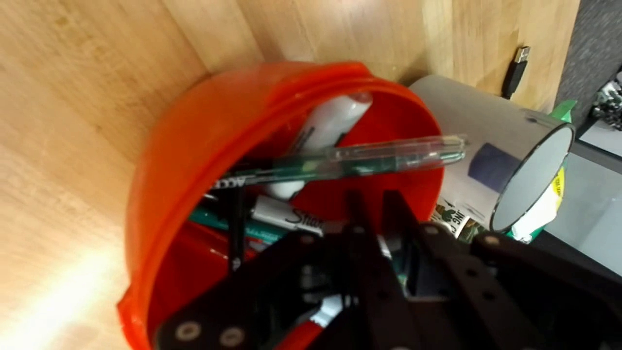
Depth to the point at 607,132, please.
366.4 cm.
Camera distance of the point at 584,198?
362.8 cm.
Does the camera see the point at 324,96 at a greater distance than the point at 337,299?
No.
Give me the range from the camera to the point at 404,45.
22.6 cm.
Is it the point at 417,334 or the point at 607,50 that's closer to the camera?
The point at 417,334.
Could you work out the distance between the point at 337,299 and the point at 607,50?
434.2 cm.
